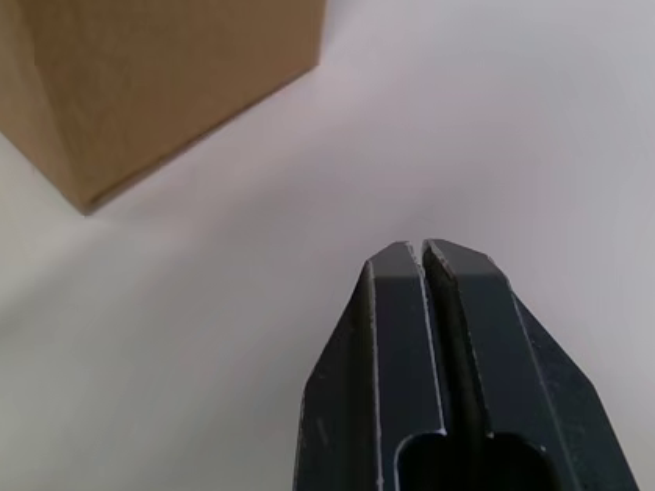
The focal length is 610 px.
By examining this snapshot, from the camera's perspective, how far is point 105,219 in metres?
0.135

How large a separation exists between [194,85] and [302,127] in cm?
3.3

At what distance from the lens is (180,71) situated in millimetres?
128

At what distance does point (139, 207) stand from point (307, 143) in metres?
0.044

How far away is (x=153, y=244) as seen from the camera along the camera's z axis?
0.132 metres

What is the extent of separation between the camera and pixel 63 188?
134 mm

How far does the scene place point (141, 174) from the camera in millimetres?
142

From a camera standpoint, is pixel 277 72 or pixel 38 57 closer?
pixel 38 57

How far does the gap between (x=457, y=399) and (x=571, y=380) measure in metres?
0.013

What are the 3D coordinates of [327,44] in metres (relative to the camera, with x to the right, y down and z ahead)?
(0.000, -0.058, 0.176)

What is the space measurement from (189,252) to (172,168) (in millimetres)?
25

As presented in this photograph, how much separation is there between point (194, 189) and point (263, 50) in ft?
0.122

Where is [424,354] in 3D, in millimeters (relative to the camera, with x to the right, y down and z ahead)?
(11, 12, 66)

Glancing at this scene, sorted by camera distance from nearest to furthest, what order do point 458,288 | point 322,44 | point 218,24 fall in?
point 458,288
point 218,24
point 322,44

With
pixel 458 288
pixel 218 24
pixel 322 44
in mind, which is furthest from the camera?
pixel 322 44

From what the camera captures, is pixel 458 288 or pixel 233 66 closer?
pixel 458 288

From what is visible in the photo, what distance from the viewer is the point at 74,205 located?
135 mm

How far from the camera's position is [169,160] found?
5.75 inches

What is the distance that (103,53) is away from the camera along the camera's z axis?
0.108m

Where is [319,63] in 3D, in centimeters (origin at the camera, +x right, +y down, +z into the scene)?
(-0.2, -5.1, 17.1)

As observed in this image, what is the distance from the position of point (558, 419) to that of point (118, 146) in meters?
0.102

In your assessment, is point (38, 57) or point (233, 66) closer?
point (38, 57)

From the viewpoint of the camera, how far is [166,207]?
0.454 ft
